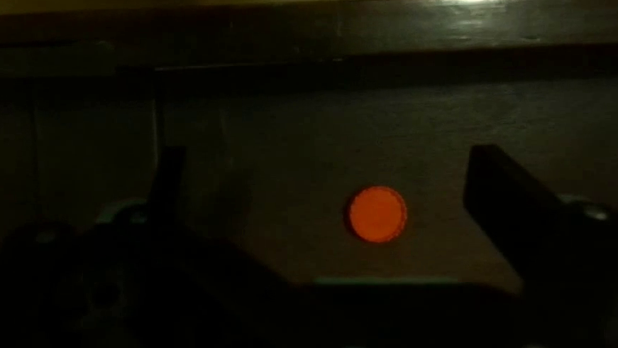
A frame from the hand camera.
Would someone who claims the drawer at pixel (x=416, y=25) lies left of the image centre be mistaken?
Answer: Yes.
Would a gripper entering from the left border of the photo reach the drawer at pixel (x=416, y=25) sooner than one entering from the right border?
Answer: No.
